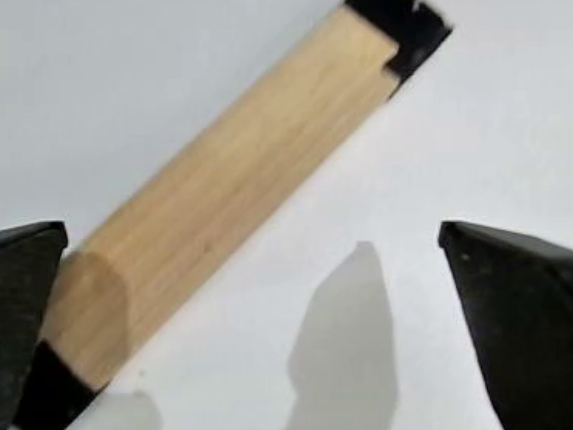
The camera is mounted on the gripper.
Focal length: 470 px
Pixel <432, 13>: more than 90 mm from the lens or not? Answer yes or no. yes
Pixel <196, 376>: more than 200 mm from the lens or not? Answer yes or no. no
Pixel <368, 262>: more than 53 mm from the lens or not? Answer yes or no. yes
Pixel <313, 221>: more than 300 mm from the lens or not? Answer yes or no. no
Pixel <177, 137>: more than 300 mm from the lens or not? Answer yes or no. no
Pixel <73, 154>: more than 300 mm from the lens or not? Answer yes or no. no
